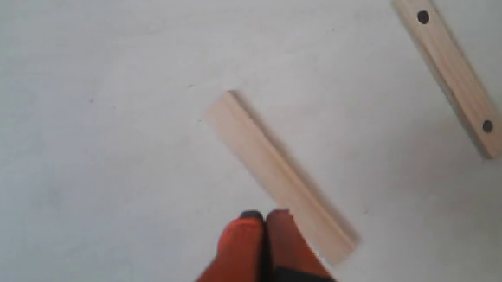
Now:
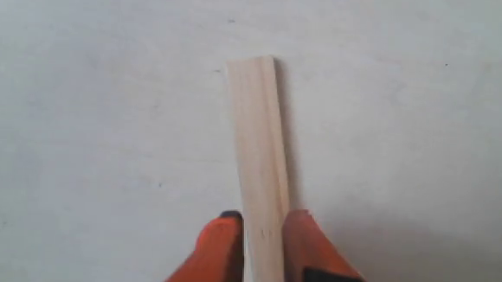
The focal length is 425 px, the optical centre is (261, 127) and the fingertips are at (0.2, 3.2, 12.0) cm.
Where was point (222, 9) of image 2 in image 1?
[182, 80]
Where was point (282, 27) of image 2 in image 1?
[223, 69]
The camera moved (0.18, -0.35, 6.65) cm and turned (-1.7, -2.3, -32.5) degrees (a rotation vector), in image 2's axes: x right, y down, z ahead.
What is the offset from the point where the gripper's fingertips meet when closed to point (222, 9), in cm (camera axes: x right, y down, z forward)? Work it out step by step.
In image 1: (182, 80)
Lens distortion: small
Corrected for the turn = (182, 80) rotated by (1.7, 2.3, 32.5) degrees = (239, 38)
Disparity in y = 38 - 9 = 29 px
Pixels from centre = 38 - 127 = -89 px
Depth = (focal length * move down - pixels from centre * move ahead) / disparity = (425 * (-0.35) - (-89) * 6.65) / 29 = (-148.75 - (-591.85)) / 29 = 443.1 / 29 = 15.3 cm
Right of the camera = (x - centre x) * depth / focal length = (222 - 261) * 15.3 / 425 = -1.4 cm
Down from the camera = (y - centre y) * depth / focal length = (9 - 127) * 15.3 / 425 = -4.2 cm
From the fingertips = (right, down, depth) - fingertips = (-1.4, -4.2, 15.3) - (0.2, 3.2, 12.0) = (-1.6, -7.4, 3.3) cm
Between the fingers? no
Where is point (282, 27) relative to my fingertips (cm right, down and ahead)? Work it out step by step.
In image 1: (223, 69)
Lens distortion: small
Corrected for the turn = (223, 69) rotated by (1.7, 2.3, 32.5) degrees = (280, 50)
Disparity in y = 50 - 27 = 23 px
Pixels from centre = 50 - 127 = -77 px
Depth = (focal length * move down - pixels from centre * move ahead) / disparity = (425 * (-0.35) - (-77) * 6.65) / 23 = (-148.75 - (-512.05)) / 23 = 363.3 / 23 = 15.8 cm
Right of the camera = (x - centre x) * depth / focal length = (282 - 261) * 15.8 / 425 = 0.8 cm
Down from the camera = (y - centre y) * depth / focal length = (27 - 127) * 15.8 / 425 = -3.7 cm
From the fingertips = (right, down, depth) - fingertips = (0.8, -3.7, 15.8) - (0.2, 3.2, 12.0) = (0.6, -6.9, 3.8) cm
Between the fingers? no
